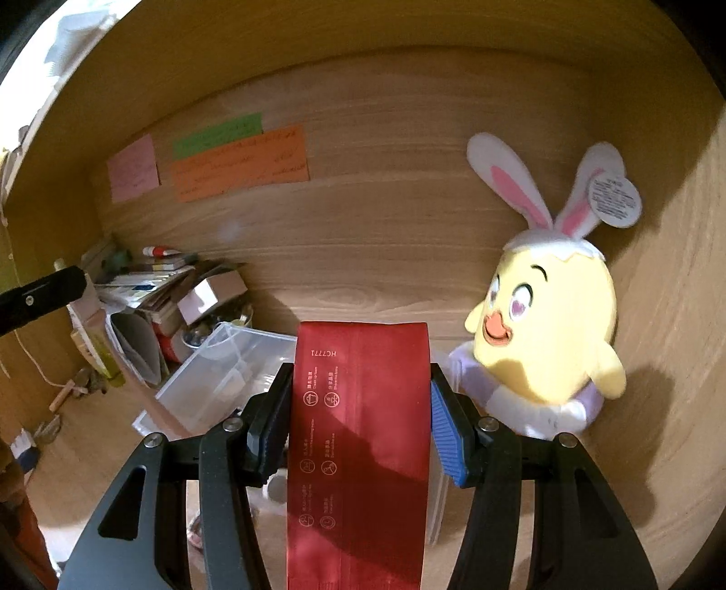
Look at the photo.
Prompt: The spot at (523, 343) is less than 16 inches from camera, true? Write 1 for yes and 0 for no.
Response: 1

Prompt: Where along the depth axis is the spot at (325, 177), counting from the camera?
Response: 281 millimetres.

